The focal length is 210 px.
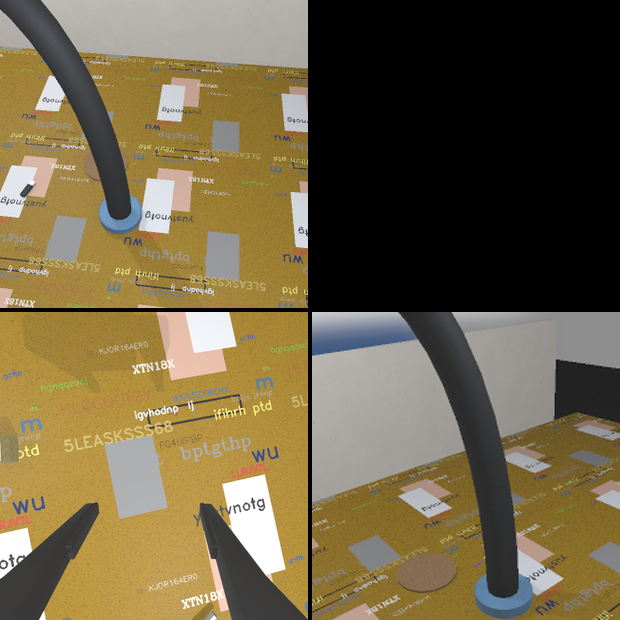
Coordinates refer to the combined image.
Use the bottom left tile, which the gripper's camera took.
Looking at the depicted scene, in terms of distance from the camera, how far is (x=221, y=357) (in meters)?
0.277

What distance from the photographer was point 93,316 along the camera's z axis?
0.279 m

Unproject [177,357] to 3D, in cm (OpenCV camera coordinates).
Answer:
(3.3, -14.6, 27.7)

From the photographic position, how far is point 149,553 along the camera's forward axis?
0.879ft

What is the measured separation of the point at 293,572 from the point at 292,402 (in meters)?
0.236

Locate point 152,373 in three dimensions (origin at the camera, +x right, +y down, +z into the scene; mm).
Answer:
(-2, -124, 276)

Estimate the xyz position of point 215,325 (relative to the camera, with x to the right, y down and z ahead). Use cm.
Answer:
(8.6, -19.4, 27.9)

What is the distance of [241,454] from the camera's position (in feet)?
0.894

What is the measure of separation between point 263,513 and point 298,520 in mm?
50

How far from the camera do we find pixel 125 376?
276mm

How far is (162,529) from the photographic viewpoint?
26.9 centimetres

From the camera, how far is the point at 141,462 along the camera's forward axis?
0.272m

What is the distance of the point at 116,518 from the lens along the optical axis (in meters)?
0.270

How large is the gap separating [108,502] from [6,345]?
23.6 centimetres

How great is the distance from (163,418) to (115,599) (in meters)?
0.240

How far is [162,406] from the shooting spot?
275 mm
